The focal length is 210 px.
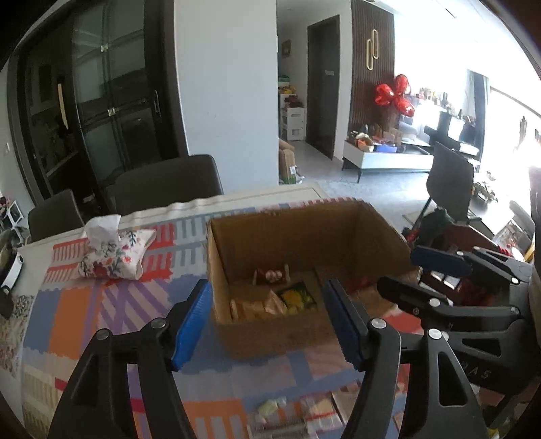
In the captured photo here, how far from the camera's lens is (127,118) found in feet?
3.27

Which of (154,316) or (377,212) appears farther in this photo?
(154,316)

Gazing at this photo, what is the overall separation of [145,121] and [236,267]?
1.30m

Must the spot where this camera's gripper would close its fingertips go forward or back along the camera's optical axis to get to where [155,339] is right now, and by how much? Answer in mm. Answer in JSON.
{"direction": "back", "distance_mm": 66}

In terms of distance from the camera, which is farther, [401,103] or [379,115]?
[379,115]

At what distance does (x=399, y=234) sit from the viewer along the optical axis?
0.753ft

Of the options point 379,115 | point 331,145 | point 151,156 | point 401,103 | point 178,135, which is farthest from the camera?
point 331,145

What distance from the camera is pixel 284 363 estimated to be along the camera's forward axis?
0.831ft

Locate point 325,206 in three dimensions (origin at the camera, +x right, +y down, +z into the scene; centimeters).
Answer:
(8.2, -3.3, 28.7)

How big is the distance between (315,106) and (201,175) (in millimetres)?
3006

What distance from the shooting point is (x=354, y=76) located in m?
1.70

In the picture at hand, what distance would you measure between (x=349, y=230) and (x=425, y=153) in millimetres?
3015

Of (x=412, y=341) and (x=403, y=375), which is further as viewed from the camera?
(x=403, y=375)

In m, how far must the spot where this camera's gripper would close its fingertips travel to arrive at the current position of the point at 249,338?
0.10

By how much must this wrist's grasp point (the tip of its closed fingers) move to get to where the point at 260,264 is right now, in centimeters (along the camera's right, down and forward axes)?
(-1.1, 2.2, 20.4)

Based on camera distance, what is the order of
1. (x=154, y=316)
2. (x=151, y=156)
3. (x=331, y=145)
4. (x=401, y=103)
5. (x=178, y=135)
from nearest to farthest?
(x=154, y=316)
(x=178, y=135)
(x=151, y=156)
(x=401, y=103)
(x=331, y=145)

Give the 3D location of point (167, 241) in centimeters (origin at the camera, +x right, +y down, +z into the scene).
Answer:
(-23.8, 3.0, 45.3)

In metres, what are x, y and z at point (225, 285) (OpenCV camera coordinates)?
(-0.064, 0.086, 0.306)

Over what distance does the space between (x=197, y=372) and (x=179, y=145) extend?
1.25 meters

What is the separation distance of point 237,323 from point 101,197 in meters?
1.72

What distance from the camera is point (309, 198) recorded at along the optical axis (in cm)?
58.2

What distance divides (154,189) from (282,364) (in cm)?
60.0

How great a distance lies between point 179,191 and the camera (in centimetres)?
60.4

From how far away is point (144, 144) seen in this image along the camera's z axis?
1.16 m

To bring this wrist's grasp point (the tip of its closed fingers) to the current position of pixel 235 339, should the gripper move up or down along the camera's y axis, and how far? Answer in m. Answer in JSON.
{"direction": "down", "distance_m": 0.075}

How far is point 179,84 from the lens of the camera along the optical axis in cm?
90.6

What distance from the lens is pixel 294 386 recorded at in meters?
0.23
